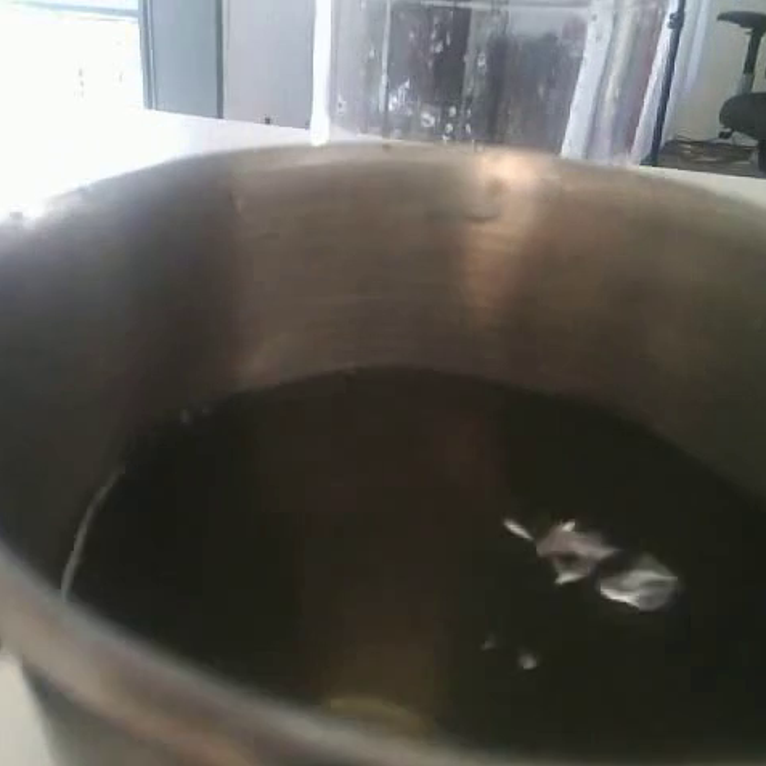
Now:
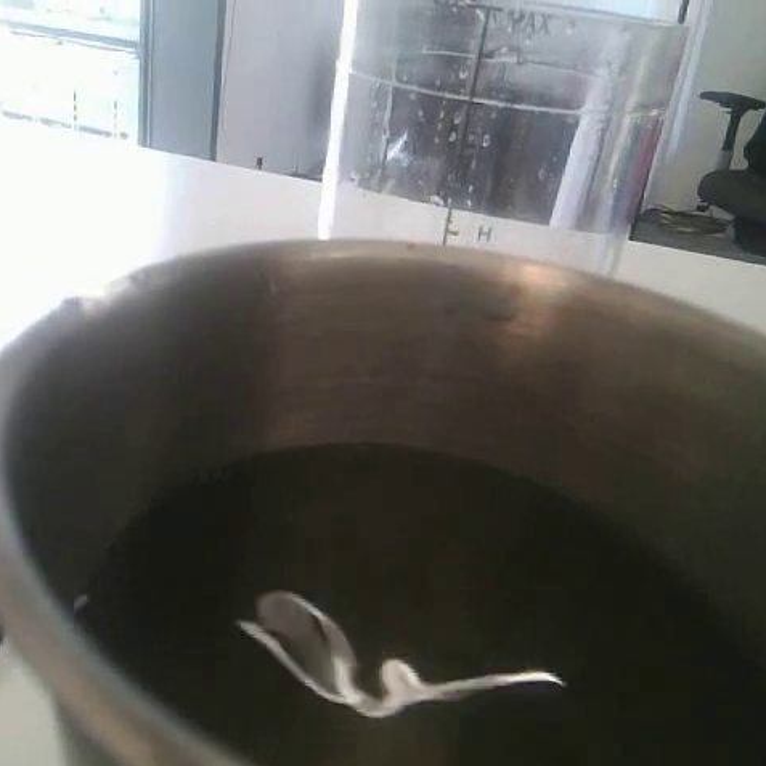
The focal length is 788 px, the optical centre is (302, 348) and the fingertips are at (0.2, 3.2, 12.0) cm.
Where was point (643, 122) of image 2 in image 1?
[642, 19]
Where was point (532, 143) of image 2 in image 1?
[529, 56]
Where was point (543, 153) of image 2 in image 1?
[541, 66]
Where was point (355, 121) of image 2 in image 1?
[344, 47]
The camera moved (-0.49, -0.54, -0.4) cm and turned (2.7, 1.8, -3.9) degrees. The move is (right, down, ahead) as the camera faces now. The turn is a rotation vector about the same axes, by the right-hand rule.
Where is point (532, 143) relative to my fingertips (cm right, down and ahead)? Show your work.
Same point in image 1: (529, 56)
Lens distortion: small
Corrected for the turn = (529, 56) rotated by (-2.7, -1.8, 3.9) degrees = (517, 115)
Disparity in y = 115 − 143 = -28 px
Pixels from centre = 115 − 348 = -233 px
Depth = (focal length × move down − pixels from centre × move ahead) / disparity = (788 × (-0.54) − (-233) × (-0.4)) / (-28) = (-425.52 − 93.2) / (-28) = -518.72 / (-28) = 18.5 cm
Right of the camera = (x − centre x) × depth / focal length = (532 − 302) × 18.5 / 788 = 5.4 cm
Down from the camera = (y − centre y) × depth / focal length = (143 − 348) × 18.5 / 788 = -4.8 cm
Offset = (right, down, depth) − fingertips = (5.4, -4.8, 18.5) − (0.2, 3.2, 12.0) = (5.2, -8.0, 6.5) cm
Between the fingers? no
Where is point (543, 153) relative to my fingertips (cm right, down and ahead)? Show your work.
Same point in image 1: (541, 66)
Lens distortion: small
Corrected for the turn = (541, 66) rotated by (-2.7, -1.8, 3.9) degrees = (528, 125)
Disparity in y = 125 − 153 = -28 px
Pixels from centre = 125 − 348 = -223 px
Depth = (focal length × move down − pixels from centre × move ahead) / disparity = (788 × (-0.54) − (-223) × (-0.4)) / (-28) = (-425.52 − 89.2) / (-28) = -514.72 / (-28) = 18.4 cm
Right of the camera = (x − centre x) × depth / focal length = (543 − 302) × 18.4 / 788 = 5.6 cm
Down from the camera = (y − centre y) × depth / focal length = (153 − 348) × 18.4 / 788 = -4.6 cm
Offset = (right, down, depth) − fingertips = (5.6, -4.6, 18.4) − (0.2, 3.2, 12.0) = (5.4, -7.8, 6.4) cm
Between the fingers? no
